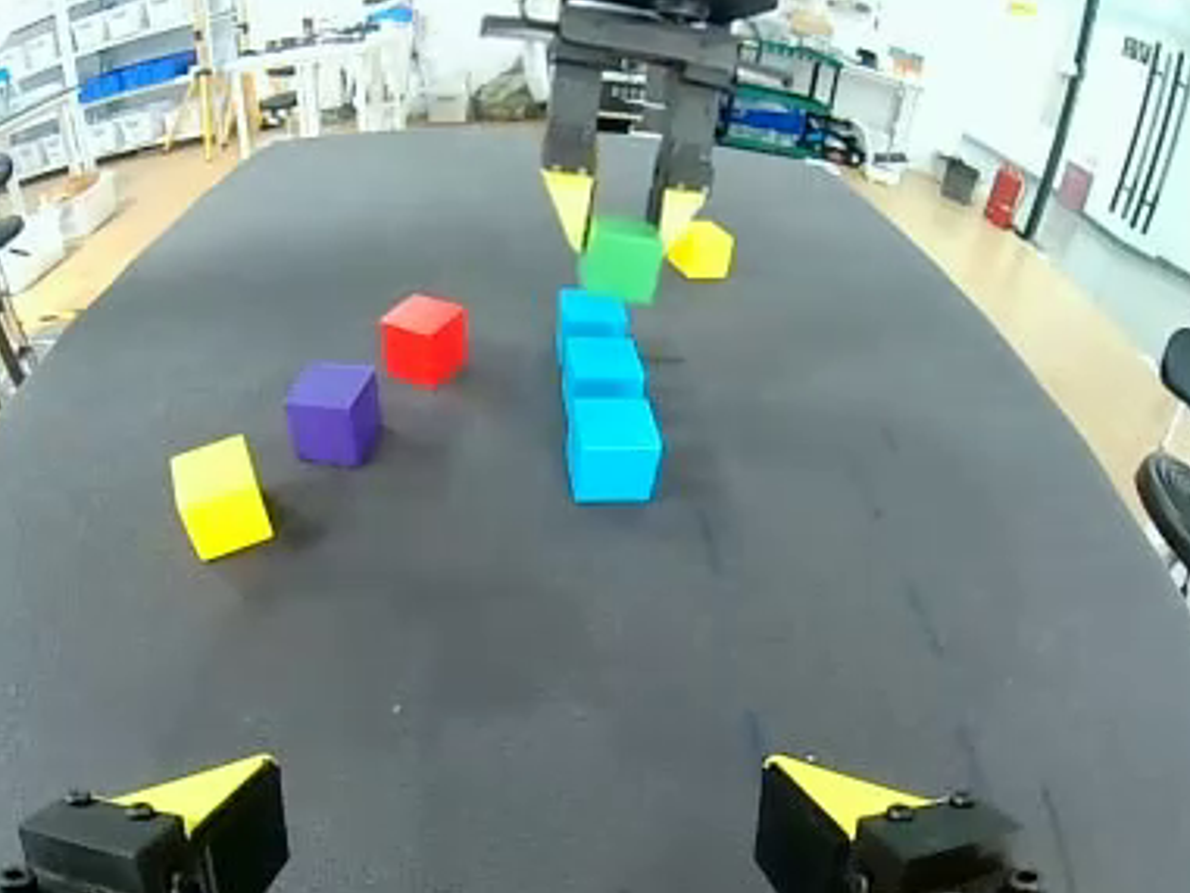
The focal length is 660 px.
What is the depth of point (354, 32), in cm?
189.3
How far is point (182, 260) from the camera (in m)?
0.405
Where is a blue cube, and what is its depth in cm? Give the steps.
Position in the image: (610, 432)
Opposite edges: (615, 398), (615, 501)
Size in the image = 501 - 398 = 103 px
Actual size ≈ 4.0 cm
Distance = focal length × actual size / size in the image = 660 × 4.0 / 103 = 25.6 cm
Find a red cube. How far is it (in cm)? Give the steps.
Position in the image: (423, 332)
Opposite edges: (382, 340), (463, 340)
Size in the image = 463 - 382 = 81 px
Actual size ≈ 3.8 cm
Distance = focal length × actual size / size in the image = 660 × 3.8 / 81 = 31.0 cm
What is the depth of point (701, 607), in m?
0.226
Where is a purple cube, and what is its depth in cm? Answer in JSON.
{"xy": [332, 401], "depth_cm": 24.4}
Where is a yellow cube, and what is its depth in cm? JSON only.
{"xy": [217, 482], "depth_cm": 21.2}
